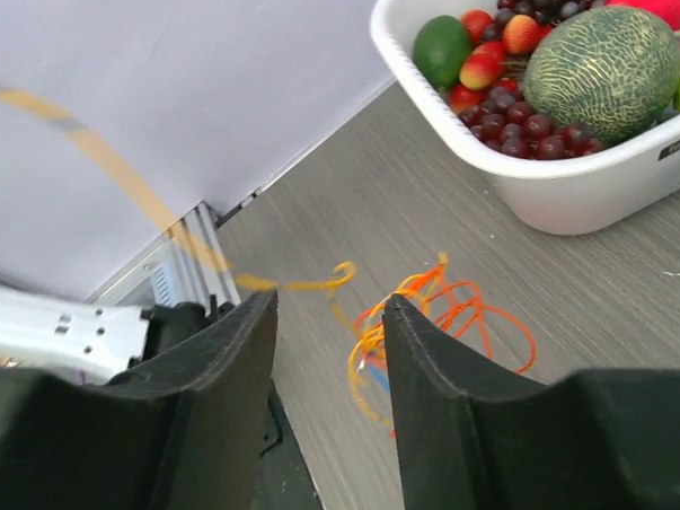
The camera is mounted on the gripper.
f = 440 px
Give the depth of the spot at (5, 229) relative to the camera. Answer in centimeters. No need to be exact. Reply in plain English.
From the look of it, the spot at (5, 229) is 61 cm from the camera.
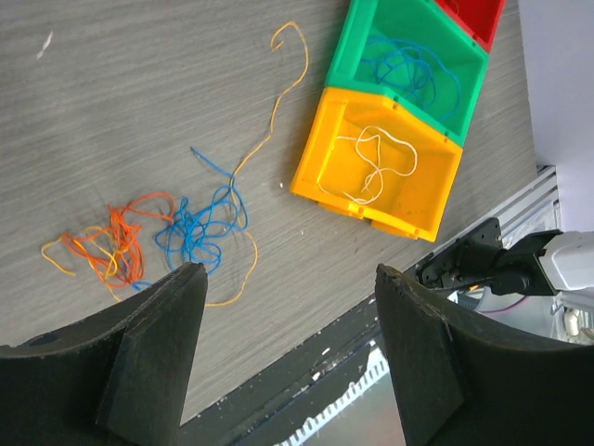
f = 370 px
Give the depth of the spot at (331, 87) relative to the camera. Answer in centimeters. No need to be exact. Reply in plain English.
From the look of it, the spot at (331, 87) is 38 cm from the camera.
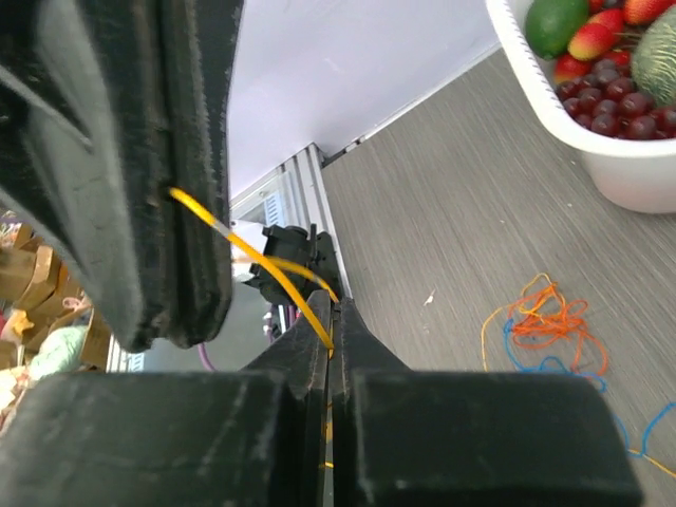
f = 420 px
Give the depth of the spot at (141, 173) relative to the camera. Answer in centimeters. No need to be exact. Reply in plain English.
From the look of it, the spot at (141, 173) is 7 cm from the camera.
